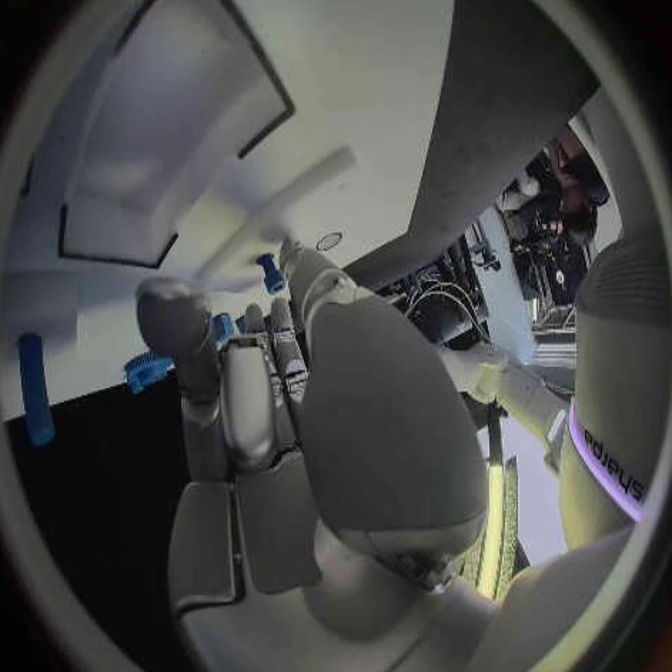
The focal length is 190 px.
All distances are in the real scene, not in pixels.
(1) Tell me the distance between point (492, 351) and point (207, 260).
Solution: 56.8 centimetres.
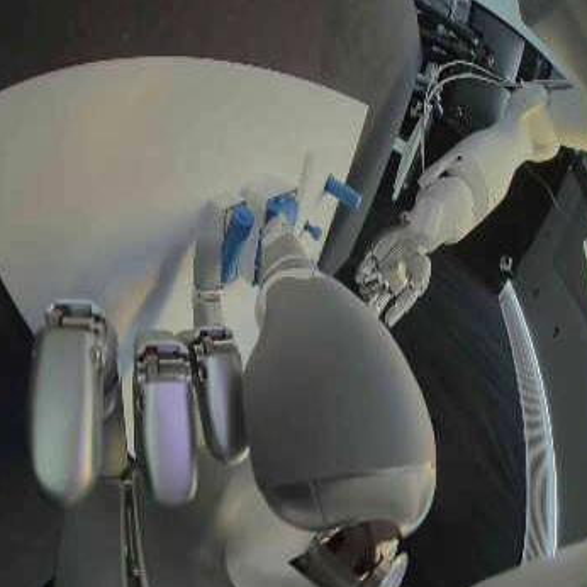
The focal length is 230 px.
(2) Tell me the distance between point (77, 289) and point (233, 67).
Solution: 12.3 centimetres.
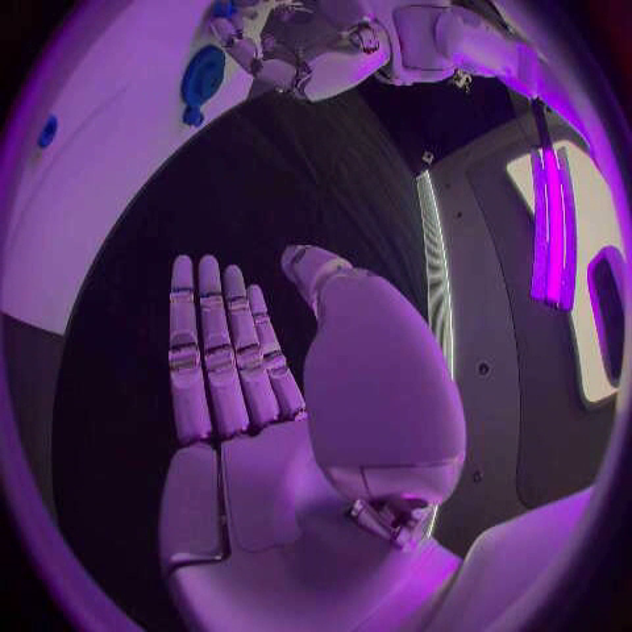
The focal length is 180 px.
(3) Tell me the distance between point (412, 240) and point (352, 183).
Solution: 96.5 centimetres.
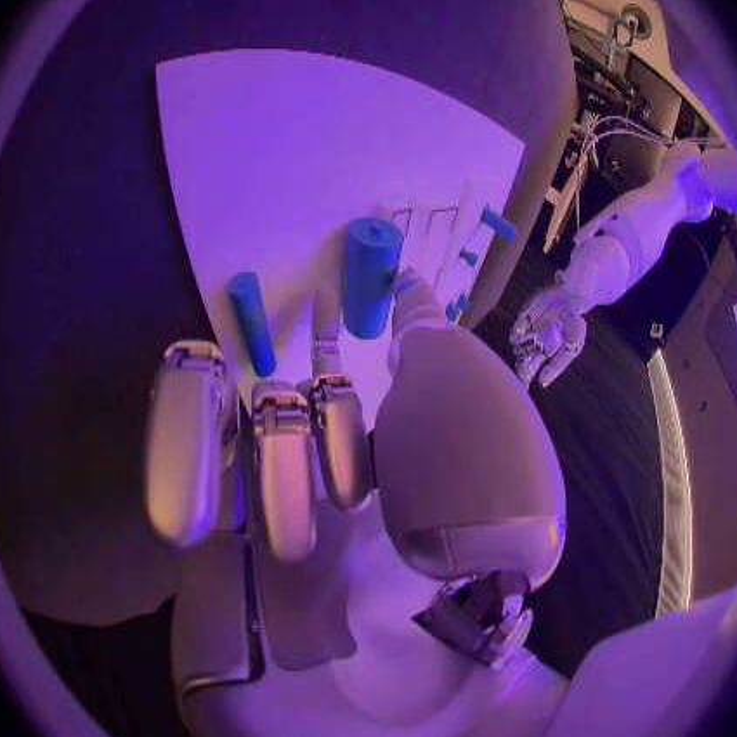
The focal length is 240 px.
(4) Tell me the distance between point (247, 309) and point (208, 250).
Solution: 2.7 centimetres.
